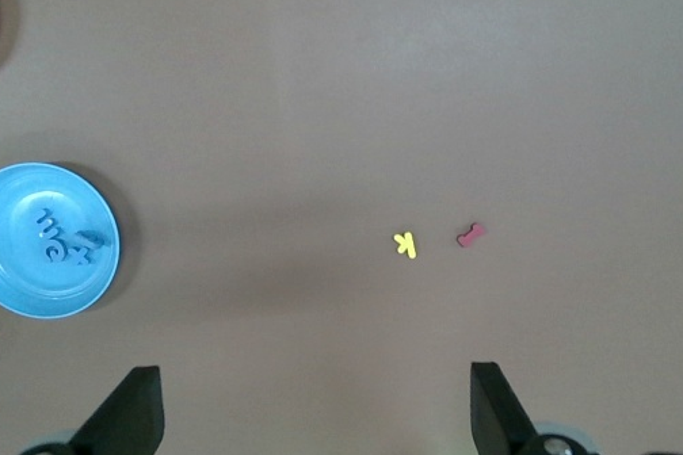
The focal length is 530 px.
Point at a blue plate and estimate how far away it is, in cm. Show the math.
Location: (39, 233)
Edge pixels: (39, 163), (39, 317)
Size in the image = 317 - 163 = 154 px
Physical size ≈ 19.7 cm
Distance = focal length · physical size / size in the image = 530 · 19.7 / 154 = 67.8 cm
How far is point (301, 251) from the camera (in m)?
0.66
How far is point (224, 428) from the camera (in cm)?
70.1
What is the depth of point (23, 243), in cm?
66.2
